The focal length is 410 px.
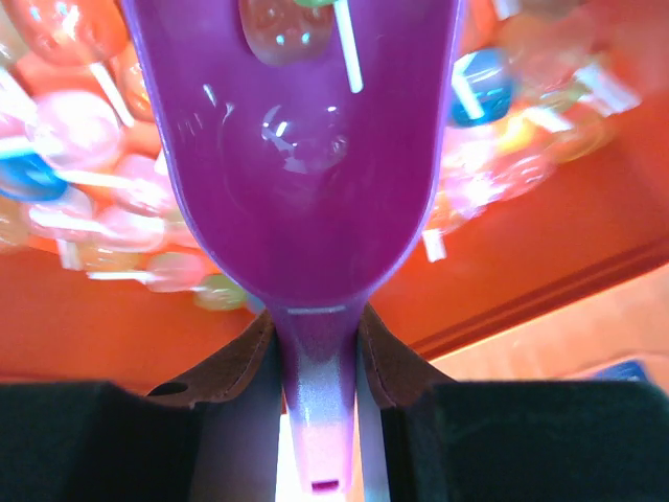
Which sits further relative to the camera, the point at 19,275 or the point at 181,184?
the point at 19,275

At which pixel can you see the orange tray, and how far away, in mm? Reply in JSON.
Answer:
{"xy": [125, 335], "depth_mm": 175}

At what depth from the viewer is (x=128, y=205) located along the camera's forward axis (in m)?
0.140

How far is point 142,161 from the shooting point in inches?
4.94

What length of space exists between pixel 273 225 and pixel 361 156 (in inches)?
1.08

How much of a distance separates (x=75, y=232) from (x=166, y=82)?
9.2 cm

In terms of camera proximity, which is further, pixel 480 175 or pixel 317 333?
pixel 480 175

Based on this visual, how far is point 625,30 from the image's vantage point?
0.360 ft

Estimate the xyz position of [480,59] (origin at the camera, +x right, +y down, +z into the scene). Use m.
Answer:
(0.038, -0.052, 0.108)

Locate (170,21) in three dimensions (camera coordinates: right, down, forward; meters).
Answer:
(-0.031, -0.043, 0.076)

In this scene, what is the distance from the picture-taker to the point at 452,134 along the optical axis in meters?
0.127

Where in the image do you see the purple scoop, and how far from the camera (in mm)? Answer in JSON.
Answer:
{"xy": [303, 188], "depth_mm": 102}

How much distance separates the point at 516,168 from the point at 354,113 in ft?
0.272

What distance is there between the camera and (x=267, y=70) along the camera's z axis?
0.288 ft

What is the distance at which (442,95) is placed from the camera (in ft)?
0.286

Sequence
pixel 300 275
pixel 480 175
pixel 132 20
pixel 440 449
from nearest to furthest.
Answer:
pixel 440 449, pixel 132 20, pixel 300 275, pixel 480 175

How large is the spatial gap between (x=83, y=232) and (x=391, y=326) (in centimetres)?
12.4

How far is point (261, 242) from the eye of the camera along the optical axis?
10.2 centimetres

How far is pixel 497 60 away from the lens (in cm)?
10.9
